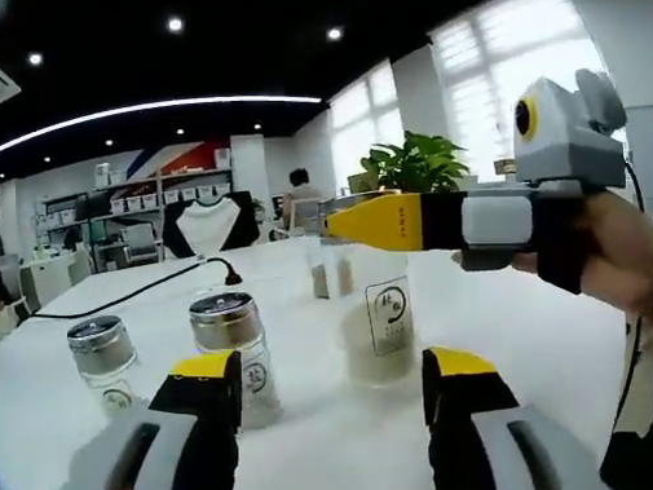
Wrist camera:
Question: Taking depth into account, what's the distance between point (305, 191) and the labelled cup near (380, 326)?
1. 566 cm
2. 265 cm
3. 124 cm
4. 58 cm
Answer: 2

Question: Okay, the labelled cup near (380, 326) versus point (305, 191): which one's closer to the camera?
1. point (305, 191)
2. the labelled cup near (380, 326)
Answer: 2

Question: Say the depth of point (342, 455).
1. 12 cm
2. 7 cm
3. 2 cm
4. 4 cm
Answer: 1

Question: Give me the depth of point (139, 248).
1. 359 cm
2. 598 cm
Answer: 1

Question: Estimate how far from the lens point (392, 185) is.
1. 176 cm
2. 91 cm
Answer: 2

